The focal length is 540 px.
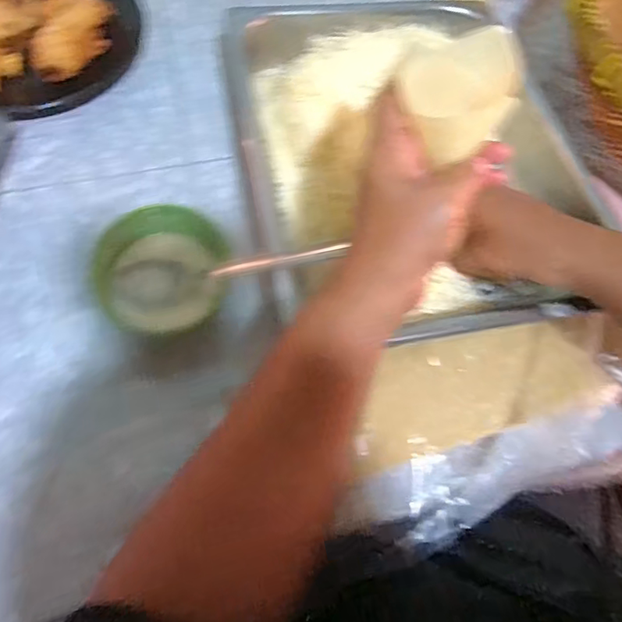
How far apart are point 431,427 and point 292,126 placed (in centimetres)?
24.8

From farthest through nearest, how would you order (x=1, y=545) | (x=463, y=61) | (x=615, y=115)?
(x=615, y=115)
(x=1, y=545)
(x=463, y=61)

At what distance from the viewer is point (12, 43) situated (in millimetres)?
425

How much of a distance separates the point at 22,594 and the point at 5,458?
0.071 metres

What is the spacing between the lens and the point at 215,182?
434 mm

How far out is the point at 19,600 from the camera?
0.319 metres

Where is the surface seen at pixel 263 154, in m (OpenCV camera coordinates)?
(-0.041, -0.134, 0.433)

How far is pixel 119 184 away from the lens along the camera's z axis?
426mm

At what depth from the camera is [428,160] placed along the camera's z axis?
0.286 meters

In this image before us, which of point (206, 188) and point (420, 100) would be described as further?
point (206, 188)

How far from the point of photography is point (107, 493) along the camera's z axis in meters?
0.341

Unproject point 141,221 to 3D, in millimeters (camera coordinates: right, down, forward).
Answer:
(-118, -65, 360)

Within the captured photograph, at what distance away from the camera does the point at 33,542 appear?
1.075ft

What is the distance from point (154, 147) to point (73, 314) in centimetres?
16.4

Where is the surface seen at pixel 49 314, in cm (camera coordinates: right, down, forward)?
(-18.4, -0.1, 37.4)

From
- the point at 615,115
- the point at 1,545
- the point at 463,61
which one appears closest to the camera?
the point at 463,61

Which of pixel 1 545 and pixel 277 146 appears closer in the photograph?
pixel 1 545

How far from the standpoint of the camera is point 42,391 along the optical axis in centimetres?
35.5

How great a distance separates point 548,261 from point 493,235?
35mm

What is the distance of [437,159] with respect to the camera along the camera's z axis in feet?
0.945

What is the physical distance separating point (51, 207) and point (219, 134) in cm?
15.3

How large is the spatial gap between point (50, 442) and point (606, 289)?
1.147ft

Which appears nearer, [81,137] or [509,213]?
[509,213]
